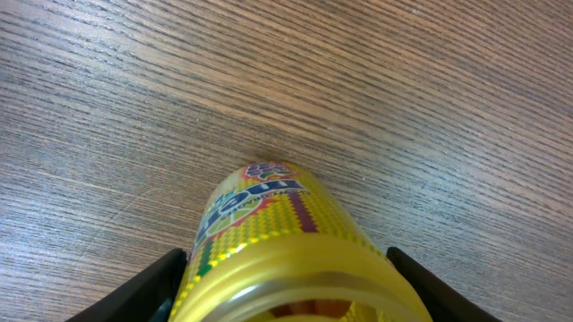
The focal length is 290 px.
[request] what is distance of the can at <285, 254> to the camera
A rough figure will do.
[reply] 0.06 meters
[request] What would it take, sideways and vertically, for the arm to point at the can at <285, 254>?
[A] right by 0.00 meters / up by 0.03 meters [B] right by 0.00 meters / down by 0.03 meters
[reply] [A]
